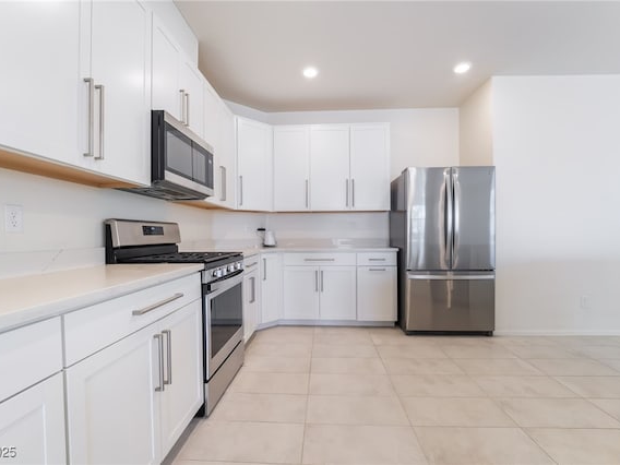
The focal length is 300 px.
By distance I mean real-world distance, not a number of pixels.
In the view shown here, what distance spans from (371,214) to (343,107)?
4.69 feet

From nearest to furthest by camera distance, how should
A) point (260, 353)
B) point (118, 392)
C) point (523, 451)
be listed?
1. point (118, 392)
2. point (523, 451)
3. point (260, 353)

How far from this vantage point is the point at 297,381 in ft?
7.24

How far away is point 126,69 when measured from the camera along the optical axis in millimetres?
1465

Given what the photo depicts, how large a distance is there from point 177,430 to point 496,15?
3.40 meters

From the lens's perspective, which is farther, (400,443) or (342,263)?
(342,263)

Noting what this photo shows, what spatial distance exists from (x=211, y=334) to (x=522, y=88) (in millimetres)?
3841

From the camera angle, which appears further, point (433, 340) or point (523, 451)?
point (433, 340)

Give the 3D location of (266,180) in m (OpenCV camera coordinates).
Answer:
(-0.53, -0.63, 3.69)

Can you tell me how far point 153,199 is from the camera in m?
2.30

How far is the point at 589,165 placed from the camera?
10.7 feet

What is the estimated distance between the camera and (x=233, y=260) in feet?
7.15

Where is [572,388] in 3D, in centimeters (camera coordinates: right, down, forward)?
(182, 108, 215)

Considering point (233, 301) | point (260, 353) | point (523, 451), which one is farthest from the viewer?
point (260, 353)

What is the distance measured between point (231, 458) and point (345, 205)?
2809 millimetres

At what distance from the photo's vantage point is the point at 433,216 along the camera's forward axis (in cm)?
317

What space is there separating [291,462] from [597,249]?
145 inches

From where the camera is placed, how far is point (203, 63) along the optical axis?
289cm

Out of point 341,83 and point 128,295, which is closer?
point 128,295

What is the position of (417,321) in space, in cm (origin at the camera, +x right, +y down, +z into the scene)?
(113, 94, 323)

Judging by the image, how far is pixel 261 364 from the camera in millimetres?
2499

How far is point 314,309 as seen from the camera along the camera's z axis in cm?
353

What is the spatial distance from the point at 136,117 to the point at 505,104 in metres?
3.52
